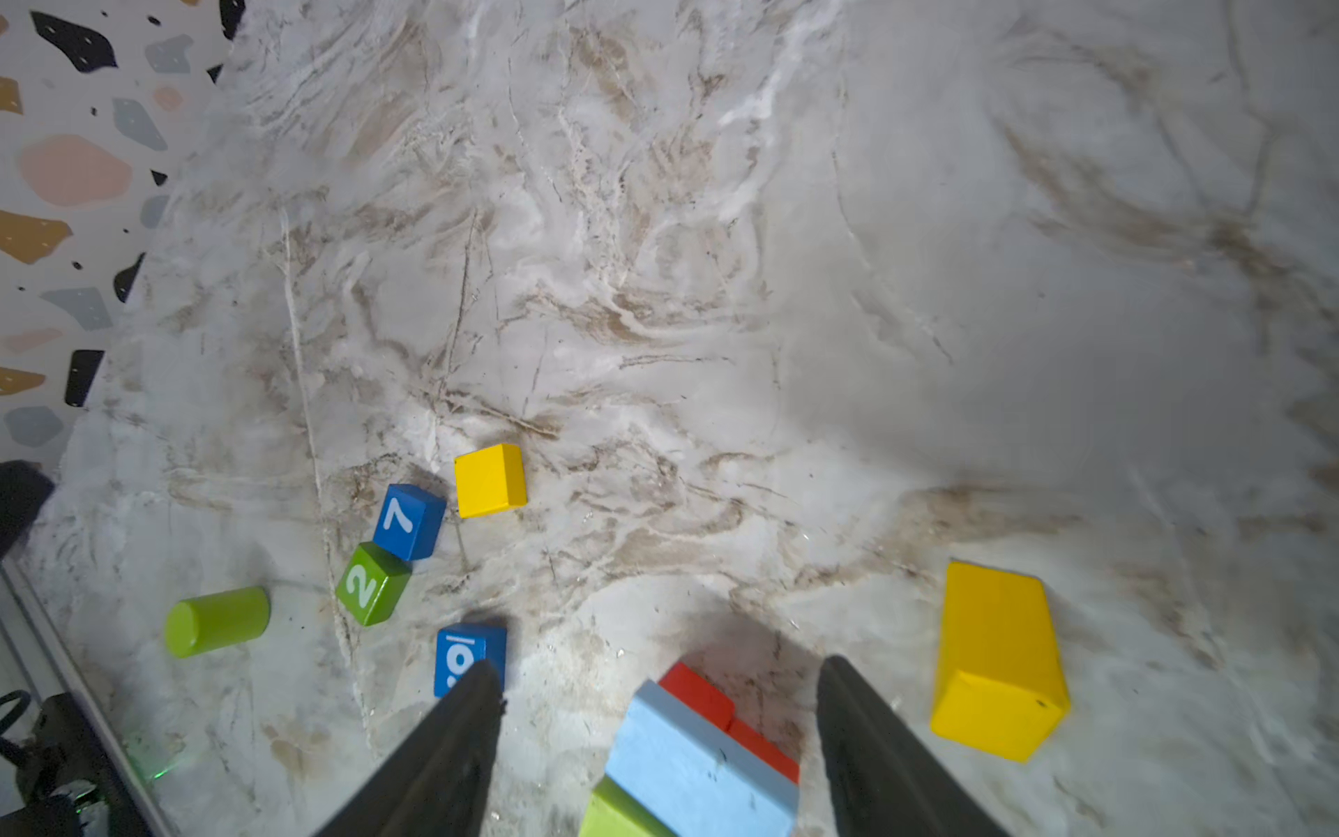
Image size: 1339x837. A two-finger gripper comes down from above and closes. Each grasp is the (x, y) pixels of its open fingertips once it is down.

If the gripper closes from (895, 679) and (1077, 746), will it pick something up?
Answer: Yes

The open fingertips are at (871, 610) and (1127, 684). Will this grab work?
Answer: Yes

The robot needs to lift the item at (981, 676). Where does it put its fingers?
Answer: [[902, 640], [1081, 690]]

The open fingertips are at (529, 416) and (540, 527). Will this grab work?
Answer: No

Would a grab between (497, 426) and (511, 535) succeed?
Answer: Yes

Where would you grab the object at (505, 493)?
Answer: [[452, 486], [546, 478]]

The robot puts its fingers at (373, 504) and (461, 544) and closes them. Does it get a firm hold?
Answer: Yes

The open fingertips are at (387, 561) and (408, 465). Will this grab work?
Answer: No

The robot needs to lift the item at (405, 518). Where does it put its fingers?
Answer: [[377, 493], [460, 545]]

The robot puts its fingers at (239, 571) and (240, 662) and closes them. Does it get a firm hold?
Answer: Yes

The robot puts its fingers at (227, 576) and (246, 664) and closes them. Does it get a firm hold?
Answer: Yes

